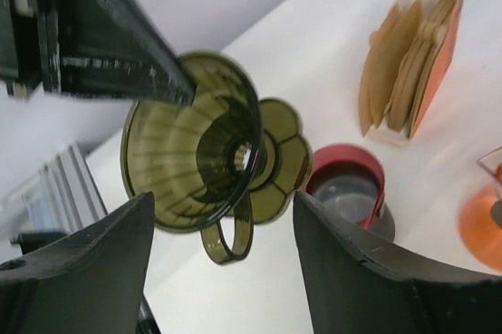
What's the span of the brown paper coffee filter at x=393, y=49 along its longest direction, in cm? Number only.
11.6
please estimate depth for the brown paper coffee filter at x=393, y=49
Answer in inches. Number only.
15.6
